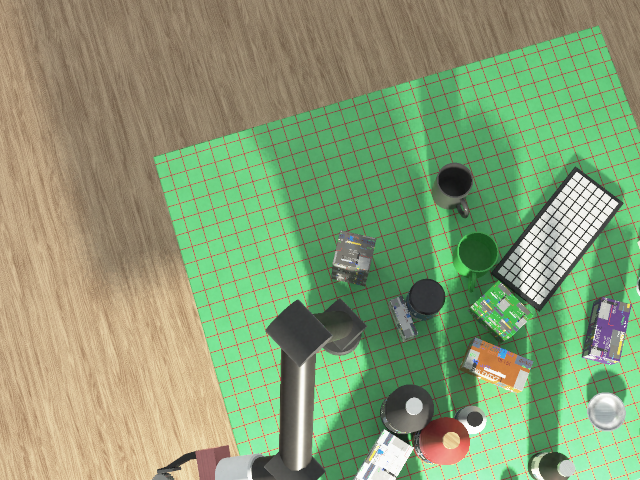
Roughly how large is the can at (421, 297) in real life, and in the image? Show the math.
Real size ~ 7.0 cm
Edges: (410, 290), (439, 309)
Size in the image = sqrt((439 - 410)**2 + (309 - 290)**2) = 35 px
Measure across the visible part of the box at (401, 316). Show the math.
Real size ~ 8.8 cm
Edges: (394, 298), (410, 338)
Size in the image = sqrt((410 - 394)**2 + (338 - 298)**2) = 43 px
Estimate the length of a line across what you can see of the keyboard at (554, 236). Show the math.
Real size ~ 12.8 cm
Edges: (533, 220), (581, 257)
Size in the image = sqrt((581 - 533)**2 + (257 - 220)**2) = 61 px
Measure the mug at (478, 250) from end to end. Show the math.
Real size ~ 10.0 cm
Edges: (460, 273), (490, 236)
Size in the image = sqrt((490 - 460)**2 + (273 - 236)**2) = 48 px
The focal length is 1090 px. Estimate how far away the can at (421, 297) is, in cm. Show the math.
Depth = focal length * real size / size in the image = 1090 * 7.0 / 35 = 218.0 cm
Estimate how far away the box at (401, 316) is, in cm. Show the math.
Depth = focal length * real size / size in the image = 1090 * 8.8 / 43 = 223.1 cm
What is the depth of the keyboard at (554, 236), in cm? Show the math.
Depth = focal length * real size / size in the image = 1090 * 12.8 / 61 = 228.7 cm
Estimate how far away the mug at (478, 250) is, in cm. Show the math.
Depth = focal length * real size / size in the image = 1090 * 10.0 / 48 = 227.1 cm
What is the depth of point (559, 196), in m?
2.348
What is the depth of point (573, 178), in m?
2.358
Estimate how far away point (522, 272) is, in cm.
231.5
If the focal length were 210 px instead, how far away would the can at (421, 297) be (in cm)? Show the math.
Depth = focal length * real size / size in the image = 210 * 7.0 / 35 = 42.0 cm
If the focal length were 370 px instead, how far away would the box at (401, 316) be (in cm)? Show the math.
Depth = focal length * real size / size in the image = 370 * 8.8 / 43 = 75.7 cm
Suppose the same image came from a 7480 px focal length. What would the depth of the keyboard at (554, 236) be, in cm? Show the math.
Depth = focal length * real size / size in the image = 7480 * 12.8 / 61 = 1569.6 cm
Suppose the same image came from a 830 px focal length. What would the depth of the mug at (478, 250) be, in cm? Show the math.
Depth = focal length * real size / size in the image = 830 * 10.0 / 48 = 172.9 cm
